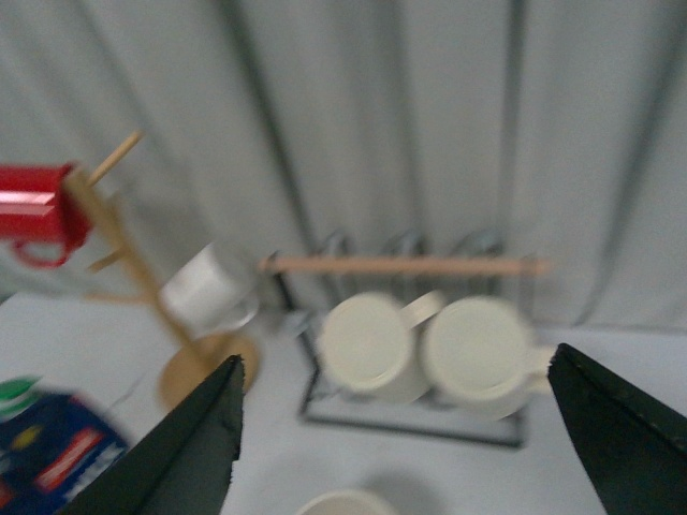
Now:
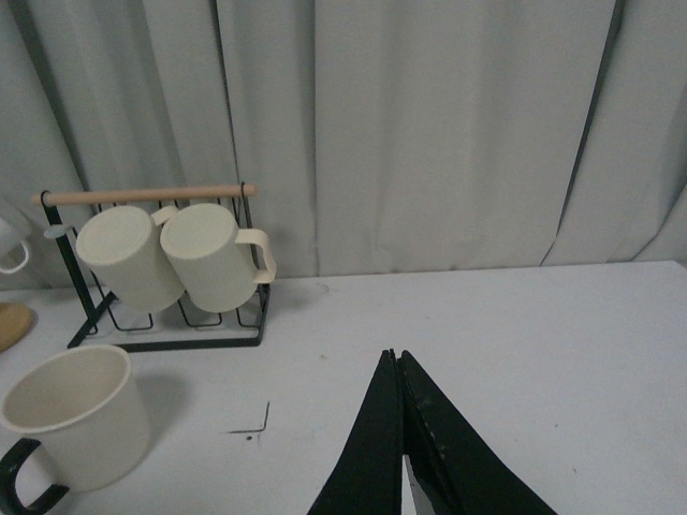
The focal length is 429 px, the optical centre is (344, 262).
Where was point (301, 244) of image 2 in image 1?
[573, 297]
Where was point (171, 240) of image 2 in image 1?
[442, 363]
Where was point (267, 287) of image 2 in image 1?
hidden
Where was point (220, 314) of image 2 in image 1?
hidden
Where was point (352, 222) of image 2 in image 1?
[668, 281]
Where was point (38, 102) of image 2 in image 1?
[258, 143]
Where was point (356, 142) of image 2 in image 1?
out of view
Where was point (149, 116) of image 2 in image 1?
[391, 150]
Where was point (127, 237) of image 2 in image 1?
[381, 350]
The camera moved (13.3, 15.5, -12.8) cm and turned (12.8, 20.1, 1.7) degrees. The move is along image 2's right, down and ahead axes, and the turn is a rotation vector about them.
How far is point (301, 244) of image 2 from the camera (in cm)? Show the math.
Match in image 1: (573, 297)
Lens distortion: small
Corrected for the turn = (573, 297) rotated by (-12.8, -20.1, -1.7) degrees = (411, 384)
Shift in y = 384 - 244 = 140 px
Pixels from centre = 384 - 262 = 122 px
Depth = (focal length * move down - pixels from centre * move ahead) / shift = (429 * 15.5 - 122 * (-12.8)) / 140 = (6649.5 - (-1561.6)) / 140 = 8211.1 / 140 = 58.7 cm
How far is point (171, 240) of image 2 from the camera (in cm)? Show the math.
Match in image 1: (442, 363)
Lens distortion: small
Corrected for the turn = (442, 363) rotated by (-12.8, -20.1, -1.7) degrees = (295, 468)
Shift in y = 468 - 240 = 228 px
Pixels from centre = 468 - 262 = 206 px
Depth = (focal length * move down - pixels from centre * move ahead) / shift = (429 * 15.5 - 206 * (-12.8)) / 228 = (6649.5 - (-2636.8)) / 228 = 9286.3 / 228 = 40.7 cm
